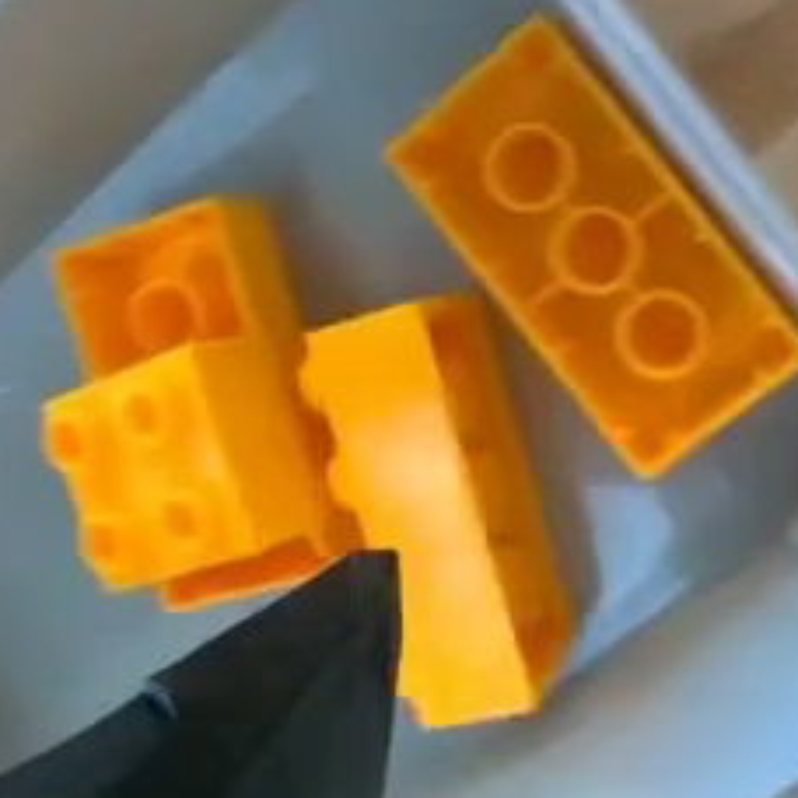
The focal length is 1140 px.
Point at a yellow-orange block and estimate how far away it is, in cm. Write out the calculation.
Location: (173, 281)
Opposite edges: (72, 330), (285, 274)
Size in pixels = sqrt((285 - 72)^2 + (330 - 274)^2) = 220 px
Actual size: about 3.7 cm
Depth = focal length * actual size / size in pixels = 1140 * 3.7 / 220 = 19.2 cm
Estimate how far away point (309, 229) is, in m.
0.205
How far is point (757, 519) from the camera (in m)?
0.198
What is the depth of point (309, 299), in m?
0.207
